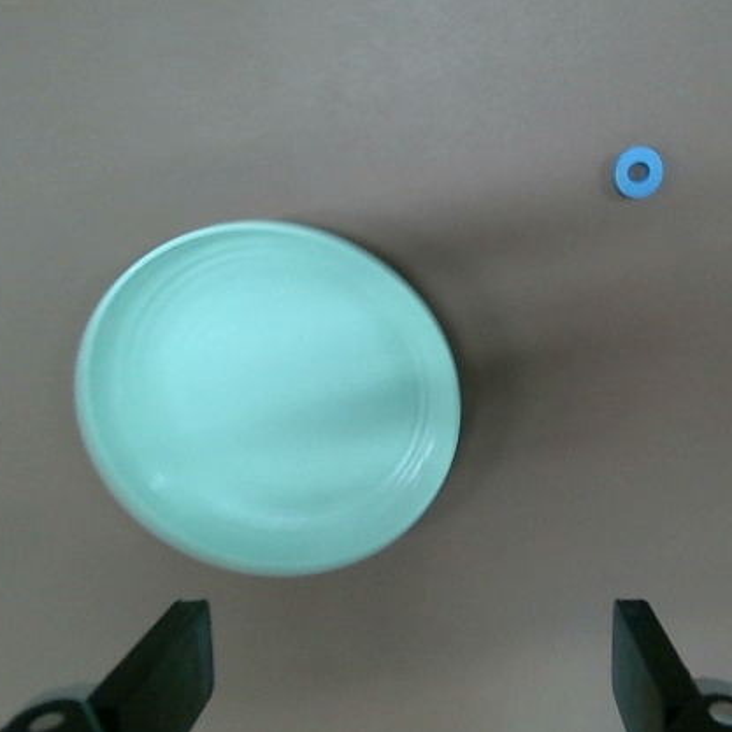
- How much is the width of the green plate @ (x=269, y=383)? Use meters. Just the number.
= 0.197
